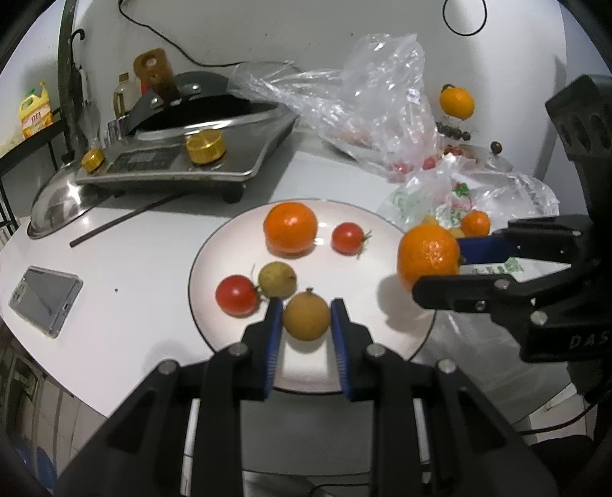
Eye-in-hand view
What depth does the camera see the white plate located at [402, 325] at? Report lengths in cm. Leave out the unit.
14.6

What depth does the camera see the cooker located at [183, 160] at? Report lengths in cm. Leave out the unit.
21.7

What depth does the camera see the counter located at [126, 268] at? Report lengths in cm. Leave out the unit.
18.8

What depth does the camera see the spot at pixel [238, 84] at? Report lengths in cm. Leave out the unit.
34.0

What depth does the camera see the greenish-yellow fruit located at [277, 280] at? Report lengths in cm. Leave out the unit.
15.5

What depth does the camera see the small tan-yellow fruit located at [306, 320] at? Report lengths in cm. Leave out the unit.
10.9

